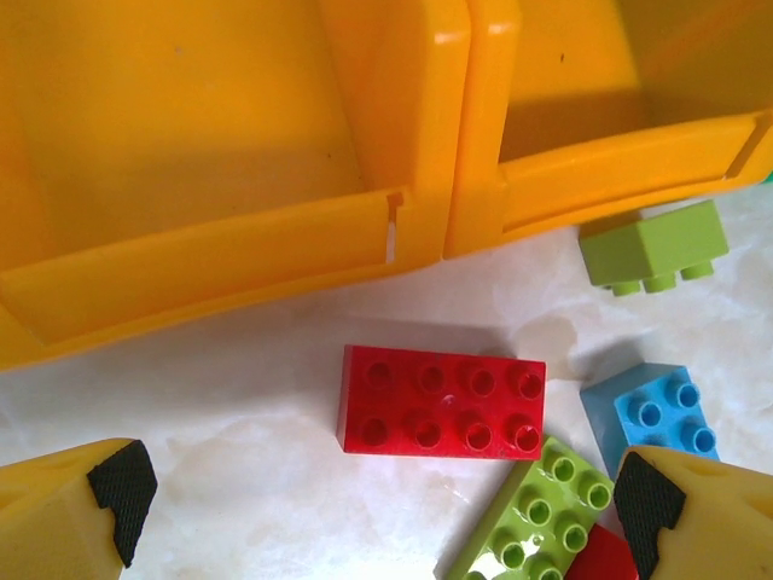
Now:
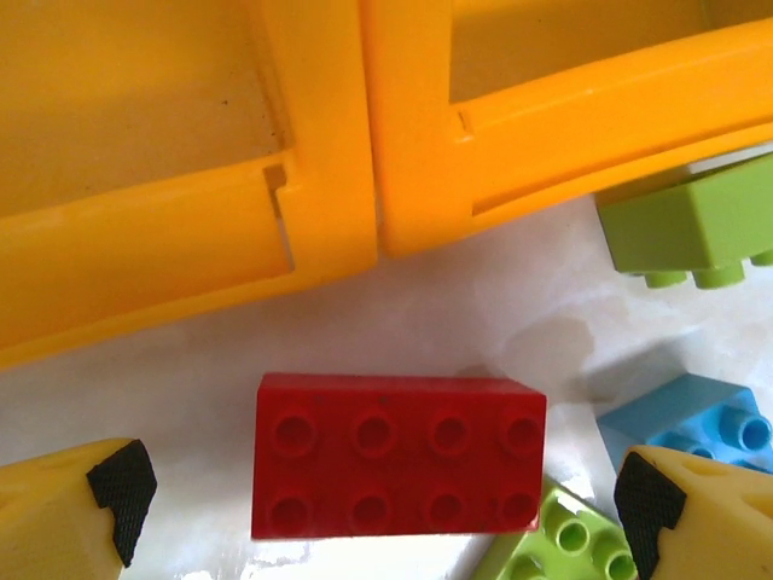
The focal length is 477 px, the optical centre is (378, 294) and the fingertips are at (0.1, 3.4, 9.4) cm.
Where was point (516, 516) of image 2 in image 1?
[526, 446]
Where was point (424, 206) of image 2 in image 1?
[475, 224]
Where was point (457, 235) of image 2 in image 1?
[490, 245]
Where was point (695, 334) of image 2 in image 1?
[649, 333]
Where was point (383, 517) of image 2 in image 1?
[437, 440]
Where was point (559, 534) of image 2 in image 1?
[554, 468]
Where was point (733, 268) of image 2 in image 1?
[668, 277]
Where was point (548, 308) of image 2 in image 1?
[545, 309]
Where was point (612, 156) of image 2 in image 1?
[589, 201]
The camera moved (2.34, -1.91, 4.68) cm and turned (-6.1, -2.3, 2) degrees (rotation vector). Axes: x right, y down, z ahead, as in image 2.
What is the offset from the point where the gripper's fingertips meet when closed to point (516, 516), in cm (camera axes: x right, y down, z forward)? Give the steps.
Same point in image 1: (526, 446)
Lens distortion: small
With the camera's turn undone = (526, 446) rotated by (6.1, 2.3, -2) degrees = (547, 388)
Disparity in y = 388 - 516 = -128 px
Pixels from centre = 388 - 294 = 94 px
Depth = (focal length * move down - pixels from centre * move ahead) / disparity = (477 * (-1.91) - 94 * 4.68) / (-128) = (-911.07 - 439.92) / (-128) = -1350.99 / (-128) = 10.6 cm
Right of the camera = (x - centre x) * depth / focal length = (516 - 378) * 10.6 / 477 = 3.1 cm
Down from the camera = (y - centre y) * depth / focal length = (516 - 294) * 10.6 / 477 = 4.9 cm
Offset = (right, down, depth) - fingertips = (3.1, 4.9, 10.6) - (0.1, 3.4, 9.4) = (3.0, 1.5, 1.2) cm
Between the fingers? no
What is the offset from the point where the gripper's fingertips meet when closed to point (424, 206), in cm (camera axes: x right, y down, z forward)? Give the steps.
Same point in image 1: (475, 224)
Lens distortion: small
With the camera's turn undone = (475, 224) rotated by (6.1, 2.3, -2) degrees = (494, 166)
Disparity in x = 494 - 424 = 70 px
Pixels from centre = 494 - 378 = 116 px
Depth = (focal length * move right - pixels from centre * move ahead) / disparity = (477 * 2.34 - 116 * 4.68) / 70 = (1116.18 - 542.88) / 70 = 573.3 / 70 = 8.2 cm
Right of the camera = (x - centre x) * depth / focal length = (424 - 378) * 8.2 / 477 = 0.8 cm
Down from the camera = (y - centre y) * depth / focal length = (206 - 294) * 8.2 / 477 = -1.5 cm
Offset = (right, down, depth) - fingertips = (0.8, -1.5, 8.2) - (0.1, 3.4, 9.4) = (0.7, -4.9, -1.2) cm
Between the fingers? no
